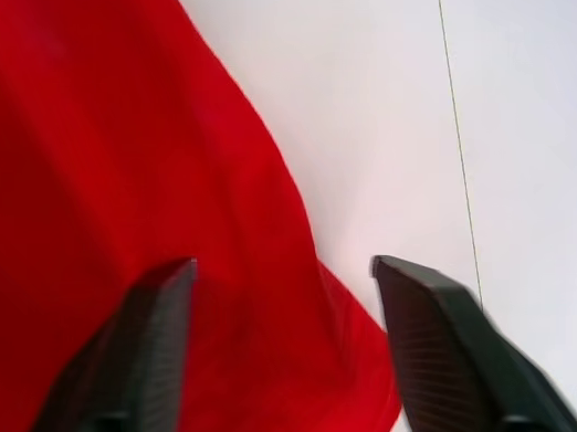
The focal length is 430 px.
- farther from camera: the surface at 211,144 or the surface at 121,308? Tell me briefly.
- The surface at 211,144 is farther.
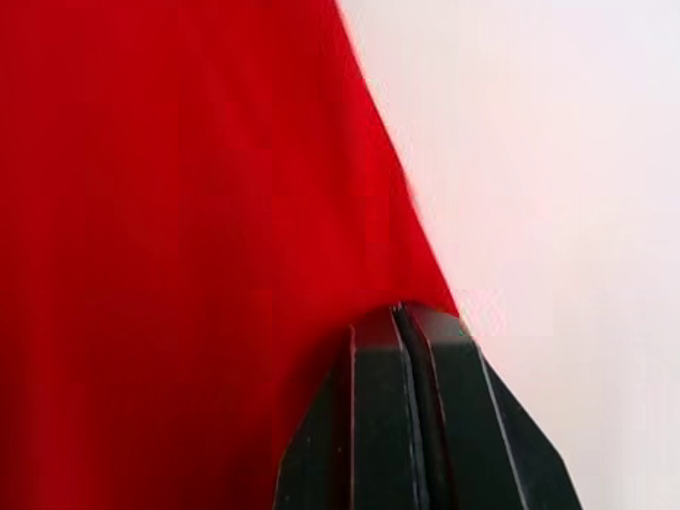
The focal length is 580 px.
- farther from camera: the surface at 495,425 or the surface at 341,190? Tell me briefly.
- The surface at 341,190 is farther.
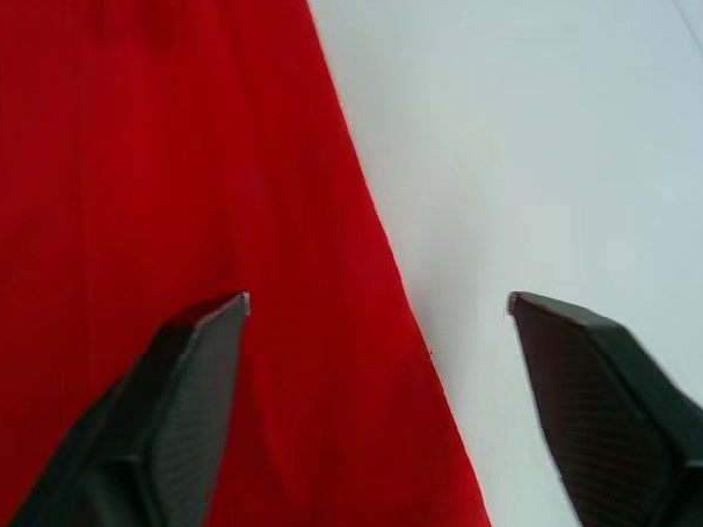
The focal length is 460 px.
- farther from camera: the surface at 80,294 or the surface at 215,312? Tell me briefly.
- The surface at 80,294 is farther.
